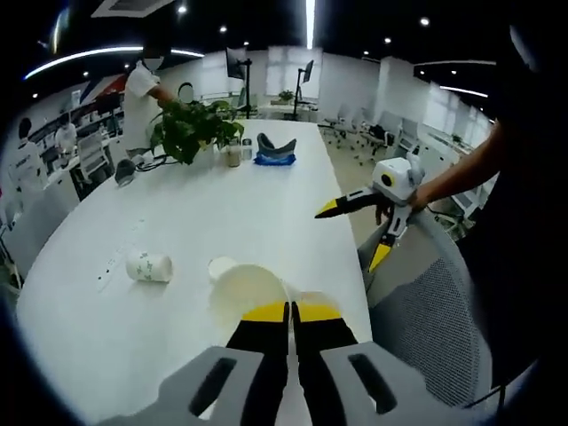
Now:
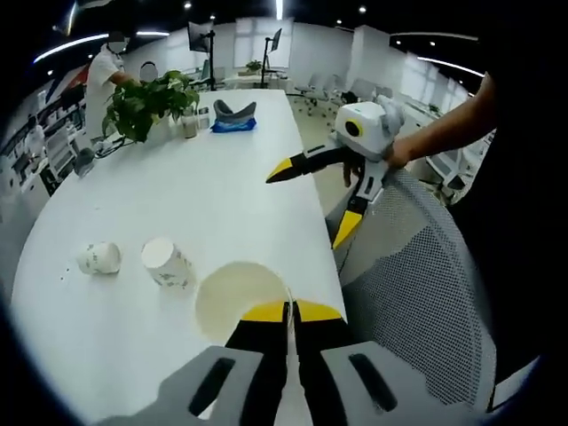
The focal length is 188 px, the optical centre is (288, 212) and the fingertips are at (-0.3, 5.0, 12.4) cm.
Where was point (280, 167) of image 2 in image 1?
[327, 206]
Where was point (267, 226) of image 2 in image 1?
[308, 253]
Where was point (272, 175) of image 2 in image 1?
[319, 212]
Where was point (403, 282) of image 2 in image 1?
[419, 304]
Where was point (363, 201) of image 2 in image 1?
[392, 237]
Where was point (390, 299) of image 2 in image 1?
[409, 318]
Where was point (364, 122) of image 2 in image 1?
[395, 175]
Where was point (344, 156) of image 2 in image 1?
[377, 200]
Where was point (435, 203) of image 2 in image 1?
[448, 239]
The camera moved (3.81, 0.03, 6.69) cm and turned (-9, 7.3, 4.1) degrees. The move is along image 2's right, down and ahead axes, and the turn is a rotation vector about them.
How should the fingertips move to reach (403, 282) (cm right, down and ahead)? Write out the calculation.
Match in image 1: (419, 304)
Lens distortion: too large to triangulate
Estimated depth ≈ 22.5 cm
Right of the camera ≈ 17.0 cm
Down from the camera ≈ 10.4 cm
From the fingertips = (right, down, depth) − fingertips = (17.0, 10.4, 22.5) − (-0.3, 5.0, 12.4) = (17.3, 5.4, 10.1) cm
If I closed now, would that point be between the fingertips? no
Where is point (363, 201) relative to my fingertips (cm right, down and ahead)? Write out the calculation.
Match in image 1: (392, 237)
Lens distortion: too large to triangulate
Estimated depth ≈ 21.2 cm
Right of the camera ≈ 9.0 cm
Down from the camera ≈ -1.3 cm
From the fingertips = (right, down, depth) − fingertips = (9.0, -1.3, 21.2) − (-0.3, 5.0, 12.4) = (9.3, -6.3, 8.8) cm
If I closed now, would that point be between the fingertips? no
